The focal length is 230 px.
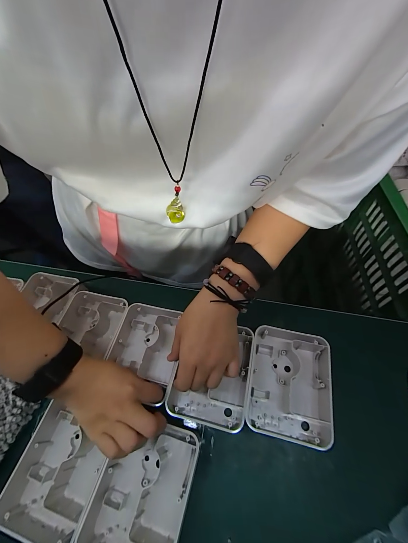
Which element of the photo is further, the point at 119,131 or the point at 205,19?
the point at 119,131

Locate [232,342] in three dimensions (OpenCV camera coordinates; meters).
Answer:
(0.034, 0.085, 0.273)

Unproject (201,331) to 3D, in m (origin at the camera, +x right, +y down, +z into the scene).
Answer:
(-0.003, 0.069, 0.261)

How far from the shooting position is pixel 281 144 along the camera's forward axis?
0.527 ft

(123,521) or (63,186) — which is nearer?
(123,521)

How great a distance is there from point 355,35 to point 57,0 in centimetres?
15.0

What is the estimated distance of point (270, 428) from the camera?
0.292 meters

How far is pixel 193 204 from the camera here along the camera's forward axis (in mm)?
226

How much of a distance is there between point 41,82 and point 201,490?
410mm

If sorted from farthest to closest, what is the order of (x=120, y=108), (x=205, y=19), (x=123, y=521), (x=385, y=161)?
(x=123, y=521), (x=385, y=161), (x=120, y=108), (x=205, y=19)

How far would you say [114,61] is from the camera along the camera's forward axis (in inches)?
5.31

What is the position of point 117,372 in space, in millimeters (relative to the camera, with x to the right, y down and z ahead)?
(-98, 115, 260)

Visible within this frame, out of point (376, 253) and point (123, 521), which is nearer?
point (123, 521)

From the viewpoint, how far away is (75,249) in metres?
0.441

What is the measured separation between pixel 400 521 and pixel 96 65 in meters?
0.470

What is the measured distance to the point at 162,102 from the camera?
0.157 meters

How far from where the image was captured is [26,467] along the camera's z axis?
0.888 ft

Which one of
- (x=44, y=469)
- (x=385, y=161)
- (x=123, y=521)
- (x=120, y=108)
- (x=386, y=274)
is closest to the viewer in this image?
(x=120, y=108)

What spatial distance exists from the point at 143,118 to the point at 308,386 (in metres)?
0.356

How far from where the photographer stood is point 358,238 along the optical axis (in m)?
0.524

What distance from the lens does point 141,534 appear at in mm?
232

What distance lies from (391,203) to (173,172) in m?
0.396

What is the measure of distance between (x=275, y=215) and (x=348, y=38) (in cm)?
15.6
